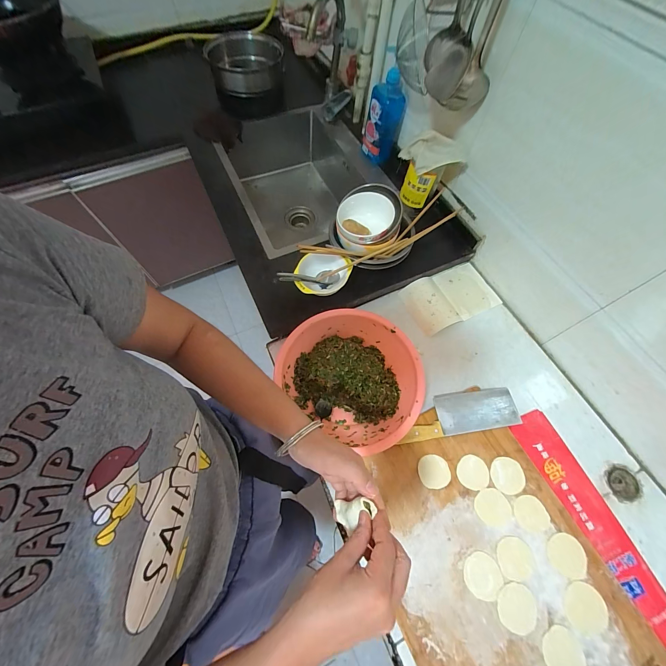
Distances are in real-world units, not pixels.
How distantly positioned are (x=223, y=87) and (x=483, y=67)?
32.47 inches

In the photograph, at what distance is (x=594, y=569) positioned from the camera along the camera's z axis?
0.516 metres

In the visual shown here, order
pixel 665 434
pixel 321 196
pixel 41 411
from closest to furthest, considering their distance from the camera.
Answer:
pixel 41 411 → pixel 665 434 → pixel 321 196

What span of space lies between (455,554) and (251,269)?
0.738 meters

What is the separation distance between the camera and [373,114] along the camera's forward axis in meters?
0.809

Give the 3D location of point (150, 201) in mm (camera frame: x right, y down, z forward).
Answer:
(-803, -579, 1294)

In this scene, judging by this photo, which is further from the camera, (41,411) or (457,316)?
(457,316)

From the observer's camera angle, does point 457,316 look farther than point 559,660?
Yes

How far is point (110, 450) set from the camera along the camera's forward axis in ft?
0.685

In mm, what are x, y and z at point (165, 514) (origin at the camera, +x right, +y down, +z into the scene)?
(-135, 146, 237)

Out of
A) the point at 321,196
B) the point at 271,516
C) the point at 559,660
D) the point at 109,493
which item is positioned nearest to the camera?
the point at 109,493

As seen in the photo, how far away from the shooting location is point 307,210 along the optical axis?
3.522 ft

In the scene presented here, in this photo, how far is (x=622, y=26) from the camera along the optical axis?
413 millimetres

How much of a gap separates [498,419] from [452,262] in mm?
405

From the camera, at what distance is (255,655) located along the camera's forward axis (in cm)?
23.7

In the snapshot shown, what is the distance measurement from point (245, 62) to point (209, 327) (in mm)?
1096

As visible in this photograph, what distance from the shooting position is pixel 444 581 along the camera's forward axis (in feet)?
1.655

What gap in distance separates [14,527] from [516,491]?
689 millimetres

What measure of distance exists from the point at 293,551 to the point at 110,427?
432 millimetres

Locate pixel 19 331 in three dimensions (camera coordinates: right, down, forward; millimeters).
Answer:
(-189, -1, 178)

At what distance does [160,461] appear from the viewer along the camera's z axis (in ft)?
0.794

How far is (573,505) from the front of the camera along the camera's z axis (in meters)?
0.577

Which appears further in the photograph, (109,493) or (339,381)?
(339,381)
